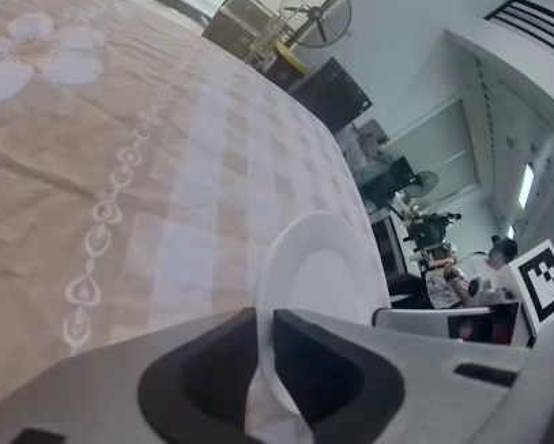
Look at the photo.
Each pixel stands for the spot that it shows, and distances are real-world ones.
Report the point-to-point distance between the spot at x=305, y=158 and the spot at x=202, y=29. No need to be exact. Spell it out. Two hundred ninety-seven centimetres.
Report the point-to-point distance between the spot at x=143, y=119 and the spot at x=147, y=286. No need to be exact. Spell it out. Fourteen centimetres.
Report the point-to-point distance between the spot at x=372, y=164 and the spot at x=266, y=61. No need to be exact. Spell it out. Two hundred eighteen centimetres.
